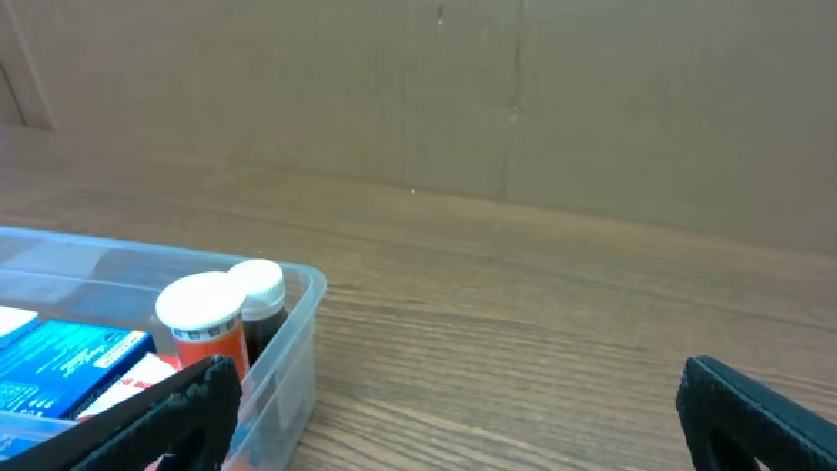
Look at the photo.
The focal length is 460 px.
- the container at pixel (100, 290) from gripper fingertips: 34.4 cm
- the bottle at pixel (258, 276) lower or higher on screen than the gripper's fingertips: higher
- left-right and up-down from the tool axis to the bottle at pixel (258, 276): 10.7 cm left and 6.6 cm down
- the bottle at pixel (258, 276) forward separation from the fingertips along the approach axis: 14.4 cm
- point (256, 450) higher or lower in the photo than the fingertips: lower
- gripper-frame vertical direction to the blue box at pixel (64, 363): down
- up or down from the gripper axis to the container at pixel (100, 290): down
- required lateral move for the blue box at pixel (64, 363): left
